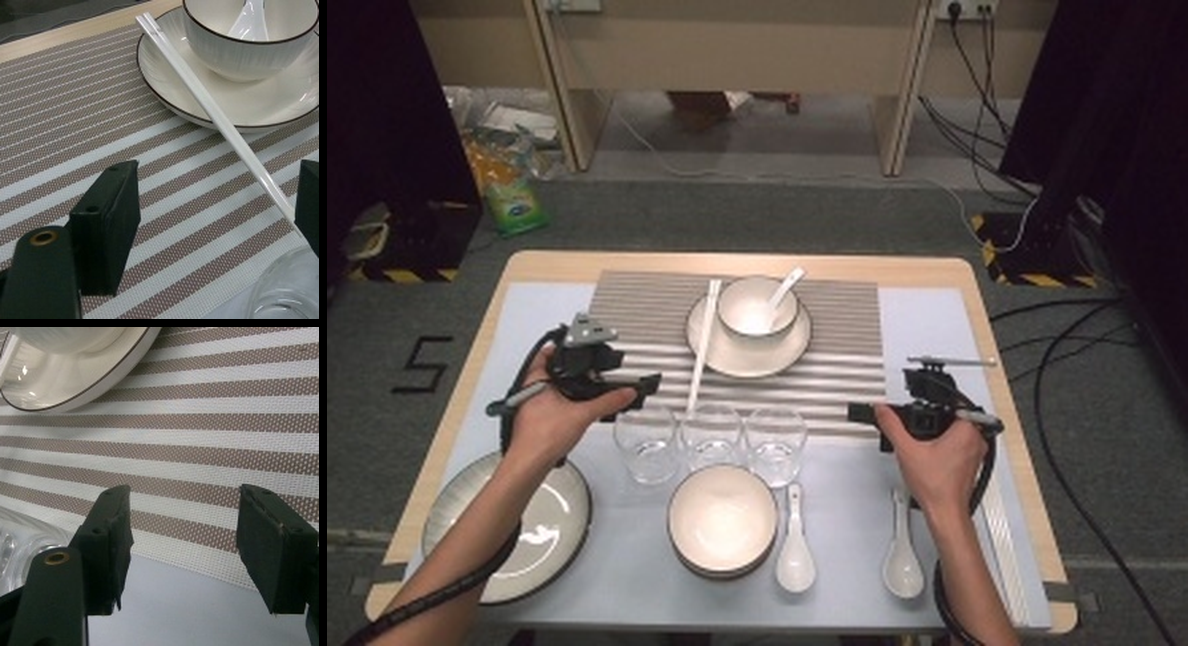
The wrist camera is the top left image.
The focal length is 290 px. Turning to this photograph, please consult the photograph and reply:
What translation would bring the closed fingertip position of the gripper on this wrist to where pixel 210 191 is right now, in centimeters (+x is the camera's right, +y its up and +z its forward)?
(1.6, -1.7, 10.8)

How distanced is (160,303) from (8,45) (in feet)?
1.141

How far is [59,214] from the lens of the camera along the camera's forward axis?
21.8cm

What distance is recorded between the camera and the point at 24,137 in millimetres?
260

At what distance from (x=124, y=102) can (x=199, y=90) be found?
8.2cm

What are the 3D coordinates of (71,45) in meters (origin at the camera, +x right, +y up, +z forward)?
(-0.095, 0.124, 0.327)

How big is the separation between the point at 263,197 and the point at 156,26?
0.609 ft

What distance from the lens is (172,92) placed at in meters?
0.261

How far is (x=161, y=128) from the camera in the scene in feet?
0.842

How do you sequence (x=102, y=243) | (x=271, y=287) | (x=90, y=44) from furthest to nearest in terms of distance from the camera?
(x=90, y=44) → (x=271, y=287) → (x=102, y=243)

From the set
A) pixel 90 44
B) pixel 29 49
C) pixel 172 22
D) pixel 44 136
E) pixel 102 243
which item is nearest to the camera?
pixel 102 243

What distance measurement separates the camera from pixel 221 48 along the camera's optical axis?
21.4 cm

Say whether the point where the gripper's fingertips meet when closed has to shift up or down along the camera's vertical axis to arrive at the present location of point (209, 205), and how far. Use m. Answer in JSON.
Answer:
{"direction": "down", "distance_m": 0.027}

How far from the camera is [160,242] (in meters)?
0.201

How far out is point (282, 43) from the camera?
0.659 feet

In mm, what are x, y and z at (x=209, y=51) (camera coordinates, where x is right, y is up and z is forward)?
(40, 85, 224)

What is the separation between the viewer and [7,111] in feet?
0.913

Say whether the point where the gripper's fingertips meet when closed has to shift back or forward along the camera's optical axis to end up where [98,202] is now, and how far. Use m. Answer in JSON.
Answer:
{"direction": "back", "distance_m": 0.035}

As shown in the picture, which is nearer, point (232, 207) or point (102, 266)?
point (102, 266)

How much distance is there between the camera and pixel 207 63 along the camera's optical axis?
0.781 feet

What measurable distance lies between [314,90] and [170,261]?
195mm

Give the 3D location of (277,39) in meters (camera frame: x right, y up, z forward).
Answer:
(0.113, 0.116, 0.266)

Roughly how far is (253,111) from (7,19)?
1709 mm

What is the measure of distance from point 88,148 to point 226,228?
0.130 metres

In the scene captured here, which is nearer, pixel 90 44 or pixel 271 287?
pixel 271 287

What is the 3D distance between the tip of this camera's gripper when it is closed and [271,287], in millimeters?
113

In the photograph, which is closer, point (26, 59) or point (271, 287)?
point (271, 287)
